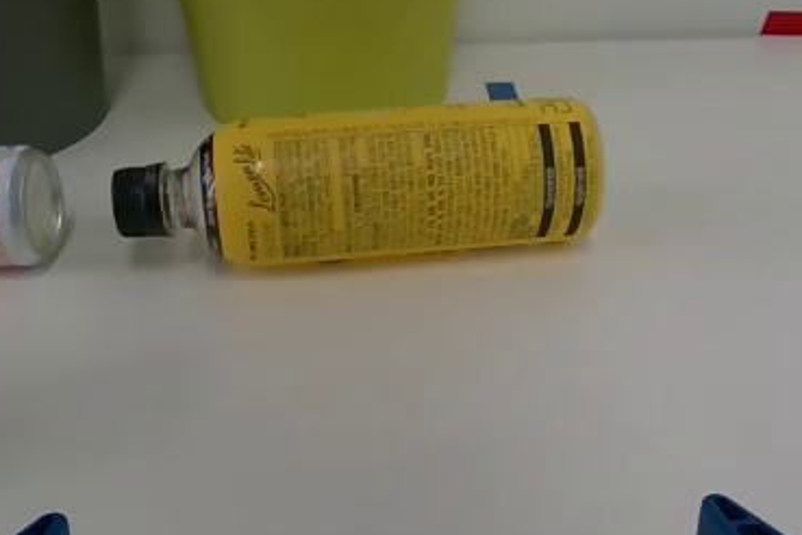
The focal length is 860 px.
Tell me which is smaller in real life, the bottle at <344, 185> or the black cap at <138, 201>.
black cap

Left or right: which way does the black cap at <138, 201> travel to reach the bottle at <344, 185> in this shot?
right

